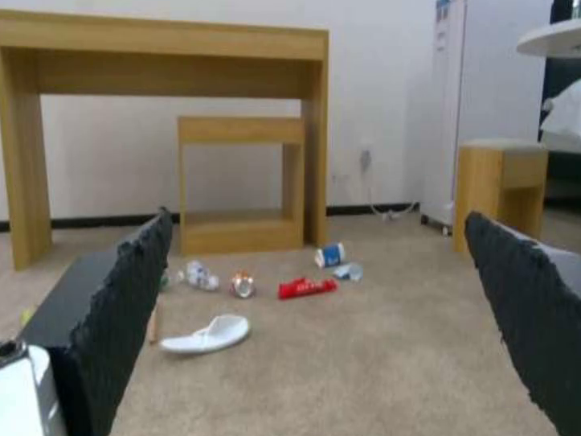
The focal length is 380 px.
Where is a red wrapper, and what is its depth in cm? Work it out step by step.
Position in the image: (300, 287)
Endpoints: (278, 291), (334, 281)
Size in pixels = √((334 - 278)² + (291 - 281)²) = 57 px
Actual size ≈ 21.4 cm
Depth = focal length · actual size / size in pixels = 380 · 21.4 / 57 = 142.7 cm
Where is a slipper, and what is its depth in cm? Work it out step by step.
Position in the image: (228, 330)
Endpoints: (167, 351), (248, 322)
Size in pixels = √((248 - 167)² + (351 - 322)²) = 86 px
Actual size ≈ 23.7 cm
Depth = focal length · actual size / size in pixels = 380 · 23.7 / 86 = 104.7 cm
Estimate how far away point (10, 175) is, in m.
1.52
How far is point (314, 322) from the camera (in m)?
1.21
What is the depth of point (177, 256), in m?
1.74
